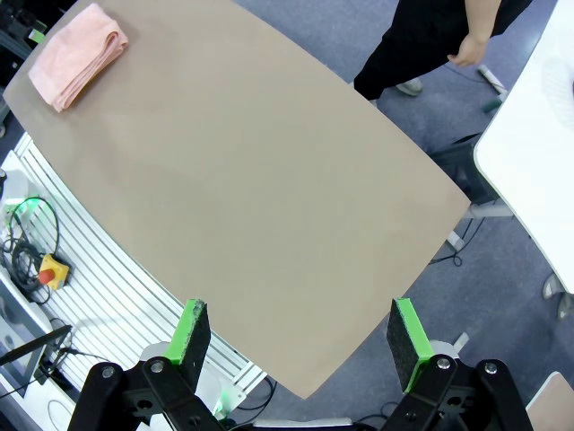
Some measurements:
camera distance: the surface at x=256, y=256 less than the surface at x=406, y=122?
A. No
B. Yes
B.
At what distance from the camera does the surface at x=489, y=80 appear?
A. 159.7 centimeters
B. 237.2 centimeters
A.
Quick one: the surface at x=242, y=173 or the surface at x=451, y=259, which is farther out from the camera?
A. the surface at x=242, y=173
B. the surface at x=451, y=259
B.
Does the camera see the surface at x=55, y=240 at a greater distance than the surface at x=349, y=235?
A. No
B. Yes
B.
What's the straight distance from the surface at x=256, y=256 over to the surface at x=55, y=240?
A. 63.4 centimeters
B. 13.2 centimeters
C. 29.0 centimeters
A.
How far is the surface at x=406, y=122 away from the surface at x=242, y=173?
A. 25.6 centimeters
B. 128.3 centimeters
C. 74.9 centimeters
D. 43.8 centimeters
B.
